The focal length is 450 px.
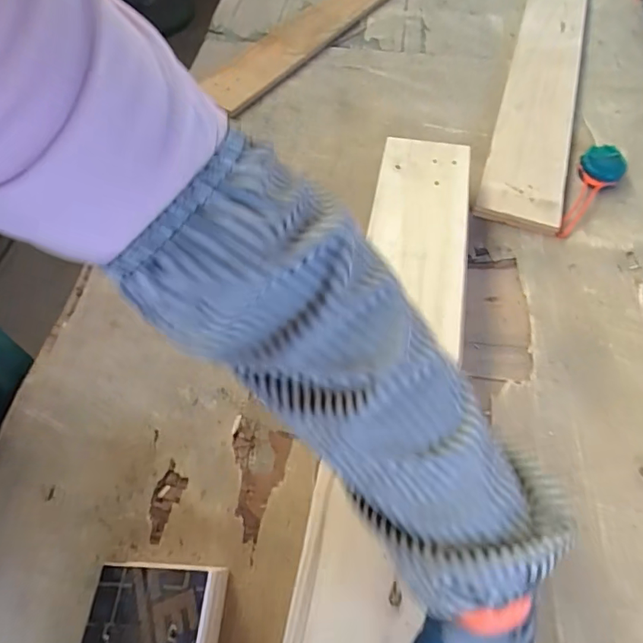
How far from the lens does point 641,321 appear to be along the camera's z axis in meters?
0.543

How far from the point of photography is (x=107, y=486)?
49.8cm

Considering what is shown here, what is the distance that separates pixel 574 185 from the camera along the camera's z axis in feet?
2.011

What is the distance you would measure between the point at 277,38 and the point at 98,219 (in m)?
0.800

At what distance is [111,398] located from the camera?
541 mm

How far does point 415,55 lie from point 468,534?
2.528 ft

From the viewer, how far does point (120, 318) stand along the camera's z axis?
0.603m

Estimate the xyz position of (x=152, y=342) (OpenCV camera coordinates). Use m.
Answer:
(-0.210, 0.024, 0.576)

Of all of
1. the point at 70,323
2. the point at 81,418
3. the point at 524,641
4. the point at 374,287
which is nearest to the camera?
the point at 374,287

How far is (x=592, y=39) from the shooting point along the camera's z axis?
2.435 ft

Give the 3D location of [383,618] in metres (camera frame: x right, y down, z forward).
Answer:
(0.048, 0.226, 0.364)

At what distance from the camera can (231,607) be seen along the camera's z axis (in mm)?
448

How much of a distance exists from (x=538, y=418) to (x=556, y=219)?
0.275m

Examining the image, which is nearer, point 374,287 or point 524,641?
point 374,287

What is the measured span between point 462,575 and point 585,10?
3.149 feet

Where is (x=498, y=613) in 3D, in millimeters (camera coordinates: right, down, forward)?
(108, 175, 283)

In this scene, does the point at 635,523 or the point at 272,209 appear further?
the point at 635,523

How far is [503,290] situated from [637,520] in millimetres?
280

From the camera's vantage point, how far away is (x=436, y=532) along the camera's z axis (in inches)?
10.49

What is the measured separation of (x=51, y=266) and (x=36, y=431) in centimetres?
97.5

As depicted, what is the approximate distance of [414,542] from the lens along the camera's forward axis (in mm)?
274

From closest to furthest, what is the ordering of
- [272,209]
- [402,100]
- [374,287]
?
[272,209] < [374,287] < [402,100]

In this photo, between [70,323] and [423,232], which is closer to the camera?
[423,232]
